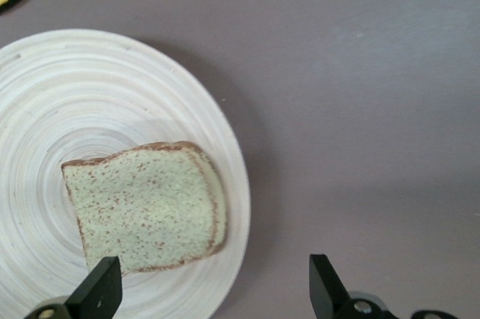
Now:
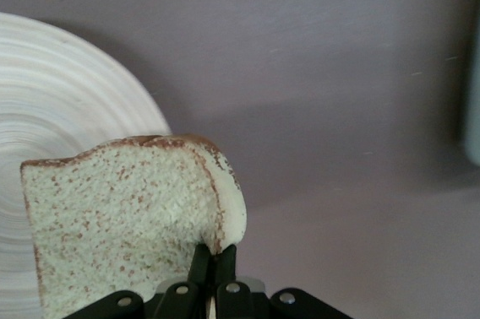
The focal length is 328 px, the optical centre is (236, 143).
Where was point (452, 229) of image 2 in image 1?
out of view
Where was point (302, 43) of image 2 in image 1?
[397, 18]
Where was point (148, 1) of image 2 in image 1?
[211, 2]
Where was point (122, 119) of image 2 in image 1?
[186, 125]
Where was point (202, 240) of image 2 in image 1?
moved
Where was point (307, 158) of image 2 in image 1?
[423, 168]
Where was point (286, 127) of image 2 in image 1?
[386, 127]
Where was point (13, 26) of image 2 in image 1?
[86, 41]
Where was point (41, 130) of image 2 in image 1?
[115, 142]
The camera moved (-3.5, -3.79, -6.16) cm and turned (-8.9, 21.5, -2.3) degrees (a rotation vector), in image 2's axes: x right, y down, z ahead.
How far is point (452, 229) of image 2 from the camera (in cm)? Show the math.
Same point in image 1: out of view, so can't triangulate
Depth by eye ≈ 45.1 cm
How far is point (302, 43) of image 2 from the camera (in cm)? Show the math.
Same point in image 1: (397, 18)
Lens distortion: small
Without the rotation = (397, 18) rotated by (8.9, -21.5, 2.3) degrees = (274, -23)
Shift in y = -23 - 43 = -66 px
Pixels from centre = -23 - 143 = -166 px
Depth = (focal length × move down - pixels from centre × move ahead) / shift = (328 × (-3.79) - (-166) × (-6.16)) / (-66) = (-1243.12 - 1022.56) / (-66) = -2265.68 / (-66) = 34.3 cm
